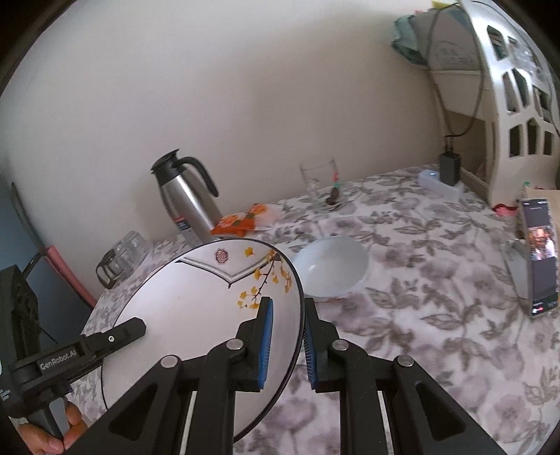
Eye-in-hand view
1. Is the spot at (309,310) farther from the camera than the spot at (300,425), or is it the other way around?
the spot at (300,425)
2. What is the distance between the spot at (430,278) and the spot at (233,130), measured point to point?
22.8in
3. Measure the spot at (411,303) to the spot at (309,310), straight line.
8.7in
